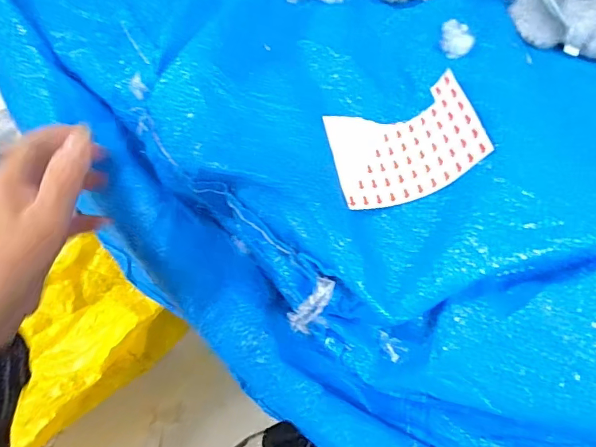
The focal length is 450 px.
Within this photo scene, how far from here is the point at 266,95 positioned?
1.079 ft

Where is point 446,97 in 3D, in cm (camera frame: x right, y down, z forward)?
(9.8, -8.3, 30.0)

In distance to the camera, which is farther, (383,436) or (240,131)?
(240,131)

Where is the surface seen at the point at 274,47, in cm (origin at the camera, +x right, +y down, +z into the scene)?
(-1.8, -14.0, 36.1)

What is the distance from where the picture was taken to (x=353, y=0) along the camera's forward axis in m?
0.389

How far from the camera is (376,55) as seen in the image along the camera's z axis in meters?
0.356

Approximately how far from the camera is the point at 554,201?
24.5 centimetres

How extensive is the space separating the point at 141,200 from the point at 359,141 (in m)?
0.165

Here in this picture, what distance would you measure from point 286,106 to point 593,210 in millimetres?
201

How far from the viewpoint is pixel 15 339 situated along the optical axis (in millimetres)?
275

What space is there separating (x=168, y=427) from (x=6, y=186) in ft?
1.945

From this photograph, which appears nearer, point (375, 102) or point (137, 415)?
point (375, 102)

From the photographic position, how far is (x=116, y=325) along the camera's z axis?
1.951 ft

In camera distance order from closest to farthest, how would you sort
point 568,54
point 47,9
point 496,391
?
point 496,391 → point 568,54 → point 47,9

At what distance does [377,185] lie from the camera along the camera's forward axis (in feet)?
0.987

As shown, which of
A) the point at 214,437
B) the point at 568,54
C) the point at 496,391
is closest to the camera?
the point at 496,391

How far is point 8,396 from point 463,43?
365 mm

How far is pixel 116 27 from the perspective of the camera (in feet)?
1.253

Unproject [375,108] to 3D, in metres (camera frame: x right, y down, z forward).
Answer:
(0.056, -0.084, 0.333)

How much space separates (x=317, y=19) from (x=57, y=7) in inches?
8.85

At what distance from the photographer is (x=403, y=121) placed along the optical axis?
1.059ft

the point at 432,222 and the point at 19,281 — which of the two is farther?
the point at 432,222

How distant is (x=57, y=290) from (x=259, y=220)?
46.8 cm
